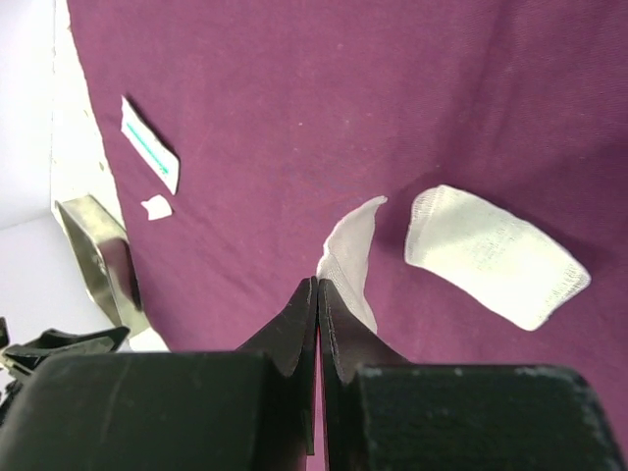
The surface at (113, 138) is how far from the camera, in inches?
roughly 16.6 in
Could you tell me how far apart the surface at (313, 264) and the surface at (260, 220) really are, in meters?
roughly 0.056 m
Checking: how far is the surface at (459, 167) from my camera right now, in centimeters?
roughly 16.5 cm
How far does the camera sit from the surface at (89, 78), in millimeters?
roughly 398 mm
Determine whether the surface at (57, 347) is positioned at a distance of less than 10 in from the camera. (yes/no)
no
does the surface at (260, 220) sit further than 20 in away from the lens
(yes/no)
no
